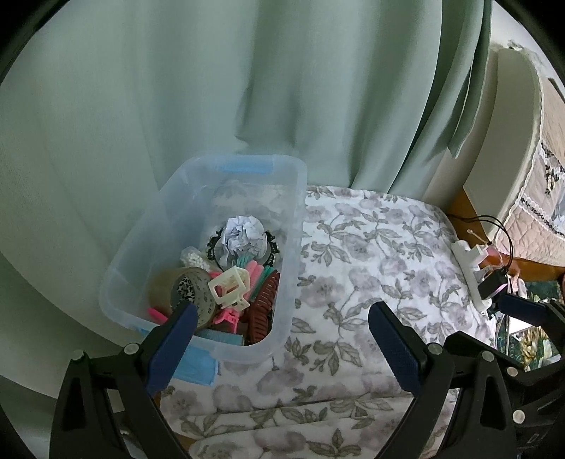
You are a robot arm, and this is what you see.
Farther one, the floral-patterned blanket at pixel x=371, y=247 or point x=420, y=292? The floral-patterned blanket at pixel x=371, y=247.
How far off is the pale green curtain at pixel x=212, y=106 from whoever took this picture? No need to be exact. Spell it out. Three hundred thirty-six millimetres.
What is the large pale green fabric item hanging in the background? A curtain
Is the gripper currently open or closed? The gripper is open.
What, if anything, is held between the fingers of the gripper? Nothing
what is distance between the pale green curtain at pixel x=212, y=106 and the brown hair clip at pixel x=262, y=311
No need to be exact. Spell it out. Three hundred sixty-eight millimetres.
How much is the distance from the crumpled paper ball at pixel x=243, y=235 to the spot at pixel x=226, y=317? No need to be exact. Spell it out. One hundred forty-two millimetres.
